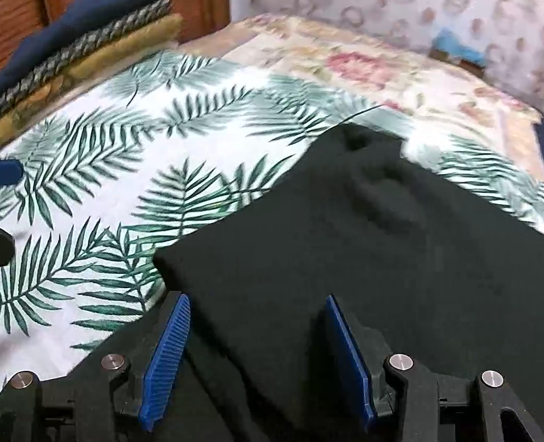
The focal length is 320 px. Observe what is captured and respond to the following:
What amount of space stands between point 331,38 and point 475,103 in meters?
0.688

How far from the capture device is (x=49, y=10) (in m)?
0.565

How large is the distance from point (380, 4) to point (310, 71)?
1143 millimetres

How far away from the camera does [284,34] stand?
4.199 feet

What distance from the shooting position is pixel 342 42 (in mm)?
1291

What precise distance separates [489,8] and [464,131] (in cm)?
123.4

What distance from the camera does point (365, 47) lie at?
128.8 cm

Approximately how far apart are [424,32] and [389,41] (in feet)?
0.792

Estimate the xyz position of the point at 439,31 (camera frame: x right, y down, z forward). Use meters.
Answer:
(1.039, -1.150, 1.584)

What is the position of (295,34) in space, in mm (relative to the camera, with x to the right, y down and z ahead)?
(113, -818, 1293)

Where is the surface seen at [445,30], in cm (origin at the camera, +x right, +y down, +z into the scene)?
(107.3, -114.8, 156.0)

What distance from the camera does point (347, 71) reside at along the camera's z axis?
3.583ft

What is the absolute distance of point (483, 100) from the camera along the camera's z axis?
1092 mm

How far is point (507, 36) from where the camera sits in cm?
136.7

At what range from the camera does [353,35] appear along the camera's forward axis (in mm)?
1386

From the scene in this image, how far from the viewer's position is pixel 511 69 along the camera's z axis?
1478mm

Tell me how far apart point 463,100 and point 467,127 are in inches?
8.57
